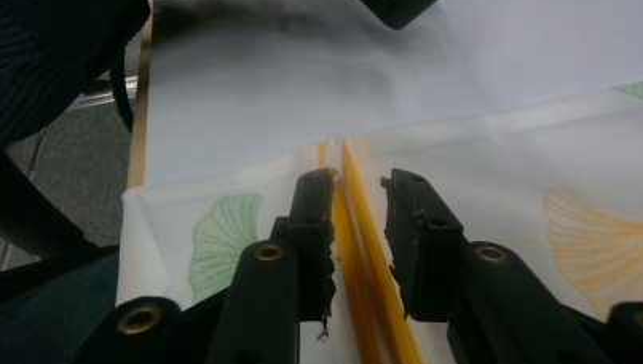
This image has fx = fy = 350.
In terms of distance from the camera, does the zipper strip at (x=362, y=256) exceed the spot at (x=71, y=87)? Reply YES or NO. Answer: NO
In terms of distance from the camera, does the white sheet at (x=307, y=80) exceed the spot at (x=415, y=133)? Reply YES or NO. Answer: YES
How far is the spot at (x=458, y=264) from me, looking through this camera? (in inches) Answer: Approximately 2.7 in.
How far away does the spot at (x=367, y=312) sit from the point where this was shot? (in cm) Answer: Close to 11.8 cm.
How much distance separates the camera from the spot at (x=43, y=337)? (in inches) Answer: The camera is 7.4 in from the spot at (x=43, y=337).
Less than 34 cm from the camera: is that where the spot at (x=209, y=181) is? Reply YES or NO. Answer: YES
